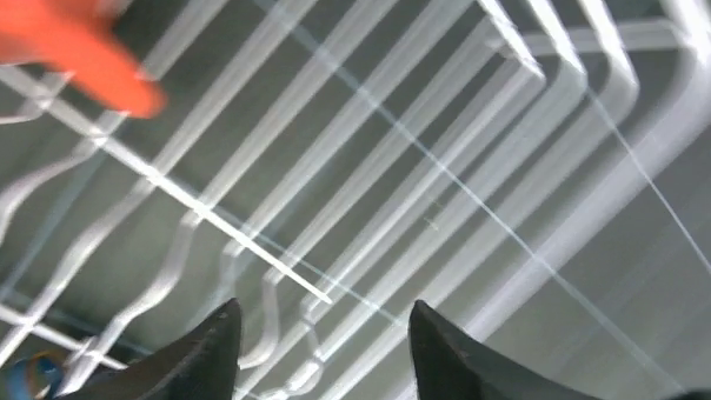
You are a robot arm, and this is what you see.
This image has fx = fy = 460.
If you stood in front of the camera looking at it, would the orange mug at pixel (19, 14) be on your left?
no
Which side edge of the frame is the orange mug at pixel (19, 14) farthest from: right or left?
right
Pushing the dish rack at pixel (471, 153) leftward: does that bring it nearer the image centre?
yes
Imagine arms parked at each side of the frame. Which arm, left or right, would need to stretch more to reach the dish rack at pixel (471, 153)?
left
